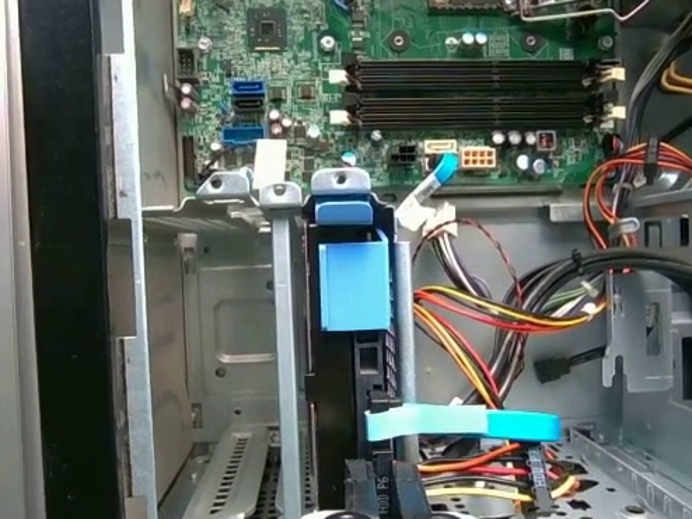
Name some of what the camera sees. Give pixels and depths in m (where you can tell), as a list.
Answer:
- motherboard (369, 10): 0.305 m
- blue cable (467, 422)
- disk (352, 348): 0.169 m

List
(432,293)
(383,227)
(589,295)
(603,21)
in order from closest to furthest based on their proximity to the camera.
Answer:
1. (383,227)
2. (432,293)
3. (589,295)
4. (603,21)

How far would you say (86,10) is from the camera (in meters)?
0.14

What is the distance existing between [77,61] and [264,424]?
22.4 cm

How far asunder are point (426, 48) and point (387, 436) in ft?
0.74

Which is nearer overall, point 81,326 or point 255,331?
point 81,326

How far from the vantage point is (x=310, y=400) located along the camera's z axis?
169 millimetres

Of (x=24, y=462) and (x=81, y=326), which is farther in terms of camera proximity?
(x=24, y=462)

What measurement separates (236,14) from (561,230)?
0.723 feet

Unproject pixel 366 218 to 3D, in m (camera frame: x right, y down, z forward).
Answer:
(0.006, -0.012, 0.162)

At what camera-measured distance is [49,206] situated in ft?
0.47

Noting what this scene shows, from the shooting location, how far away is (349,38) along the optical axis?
304mm

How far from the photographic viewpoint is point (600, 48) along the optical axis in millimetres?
312

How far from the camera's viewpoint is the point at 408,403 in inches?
6.74

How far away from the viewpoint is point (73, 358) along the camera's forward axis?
0.472ft

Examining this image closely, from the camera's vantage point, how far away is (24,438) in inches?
12.39

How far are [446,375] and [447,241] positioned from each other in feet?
0.26

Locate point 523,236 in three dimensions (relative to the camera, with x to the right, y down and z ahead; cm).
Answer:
(10.4, -1.3, 32.4)
